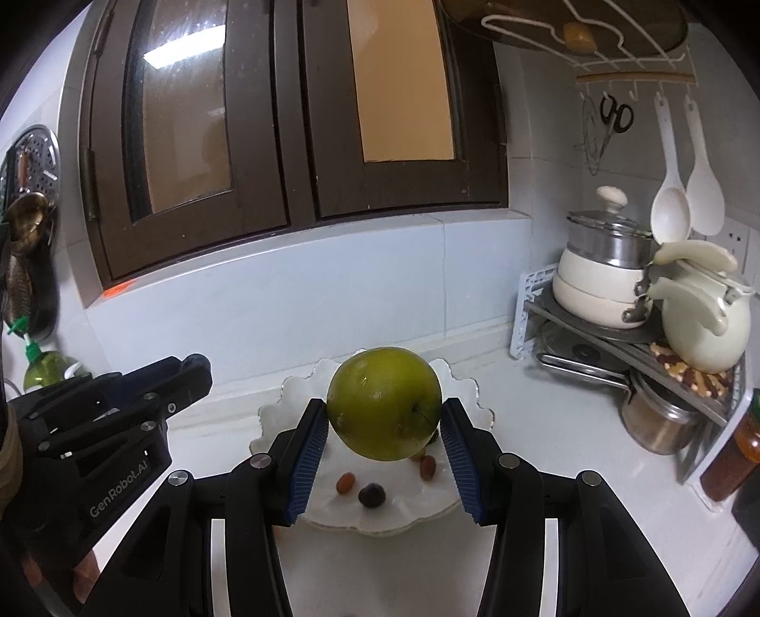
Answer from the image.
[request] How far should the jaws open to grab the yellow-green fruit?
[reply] 0.045 meters.
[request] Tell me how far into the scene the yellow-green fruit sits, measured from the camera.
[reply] 0.103 meters.
